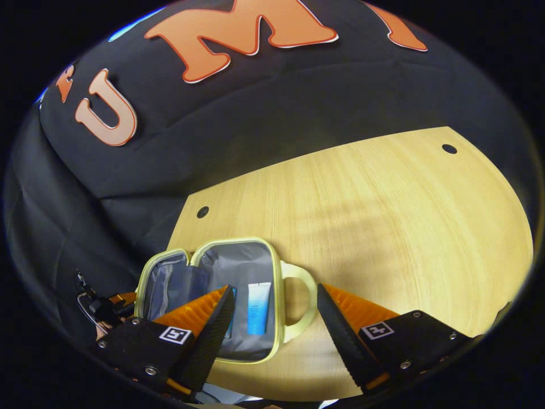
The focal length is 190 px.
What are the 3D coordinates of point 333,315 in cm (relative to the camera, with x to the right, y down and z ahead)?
(4.1, 8.2, 9.4)

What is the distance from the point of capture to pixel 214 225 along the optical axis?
505mm

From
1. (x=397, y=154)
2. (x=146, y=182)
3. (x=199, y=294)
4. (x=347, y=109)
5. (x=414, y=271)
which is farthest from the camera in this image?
(x=146, y=182)

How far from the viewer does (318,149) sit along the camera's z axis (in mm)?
487

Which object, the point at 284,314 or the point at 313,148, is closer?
the point at 284,314

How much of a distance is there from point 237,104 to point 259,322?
0.497 meters

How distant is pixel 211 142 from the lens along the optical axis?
44.8cm

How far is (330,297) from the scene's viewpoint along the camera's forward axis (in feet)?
0.370

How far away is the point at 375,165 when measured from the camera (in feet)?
1.368

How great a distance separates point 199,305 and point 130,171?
635mm

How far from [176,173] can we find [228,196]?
0.201 m

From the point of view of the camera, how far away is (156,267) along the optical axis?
0.401 m

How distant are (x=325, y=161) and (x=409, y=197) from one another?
26.2cm

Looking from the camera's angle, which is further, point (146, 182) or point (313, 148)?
point (146, 182)

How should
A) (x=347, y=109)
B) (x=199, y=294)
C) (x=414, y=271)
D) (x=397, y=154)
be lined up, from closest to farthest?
(x=414, y=271) → (x=199, y=294) → (x=347, y=109) → (x=397, y=154)

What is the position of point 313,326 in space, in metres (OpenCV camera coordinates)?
(0.071, 0.234, 0.238)

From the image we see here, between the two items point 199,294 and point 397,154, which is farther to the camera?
point 397,154

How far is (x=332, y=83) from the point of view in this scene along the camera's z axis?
0.298 m

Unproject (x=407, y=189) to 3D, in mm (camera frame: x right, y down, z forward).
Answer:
(313, -42, 336)

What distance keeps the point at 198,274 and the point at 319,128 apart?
488mm

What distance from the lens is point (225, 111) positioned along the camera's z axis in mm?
366

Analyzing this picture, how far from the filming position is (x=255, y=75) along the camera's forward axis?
28.6 centimetres

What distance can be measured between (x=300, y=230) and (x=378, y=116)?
0.394 metres
